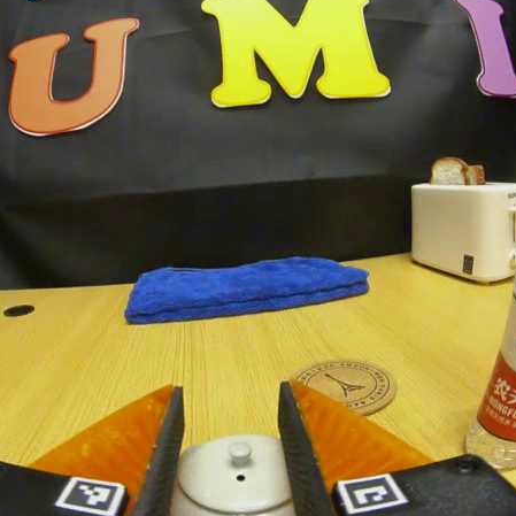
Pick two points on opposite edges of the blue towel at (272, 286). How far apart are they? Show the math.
True span ≈ 33.5 cm
Edges: (130, 298), (367, 278)
Apparent span = √((367 − 130)² + (298 − 278)²) = 238 px
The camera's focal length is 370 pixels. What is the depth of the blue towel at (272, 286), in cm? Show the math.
Depth = focal length × true span / apparent span = 370 × 33.5 / 238 = 52.1 cm
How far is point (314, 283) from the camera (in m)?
0.488
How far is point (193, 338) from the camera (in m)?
0.410
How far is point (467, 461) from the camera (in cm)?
6.2
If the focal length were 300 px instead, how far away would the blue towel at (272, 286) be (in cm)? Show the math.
Depth = focal length × true span / apparent span = 300 × 33.5 / 238 = 42.2 cm
